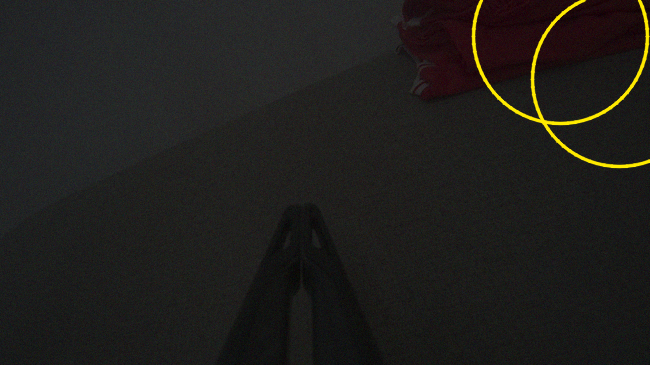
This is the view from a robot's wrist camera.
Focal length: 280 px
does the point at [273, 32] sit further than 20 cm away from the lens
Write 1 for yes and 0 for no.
1
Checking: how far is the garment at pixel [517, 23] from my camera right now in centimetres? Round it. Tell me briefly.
Estimated at 24 cm.
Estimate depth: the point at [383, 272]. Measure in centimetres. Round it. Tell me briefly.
It's about 16 cm away.
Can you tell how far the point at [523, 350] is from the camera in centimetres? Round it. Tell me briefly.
Somewhere near 11 cm.
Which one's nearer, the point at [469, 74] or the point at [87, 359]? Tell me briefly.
The point at [87, 359] is closer.
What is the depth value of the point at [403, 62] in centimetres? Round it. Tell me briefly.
About 36 cm.
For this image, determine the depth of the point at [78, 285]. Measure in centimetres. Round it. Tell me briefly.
Around 23 cm.
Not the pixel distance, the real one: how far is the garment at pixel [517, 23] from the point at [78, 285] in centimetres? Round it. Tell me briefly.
Looks like 44 cm.
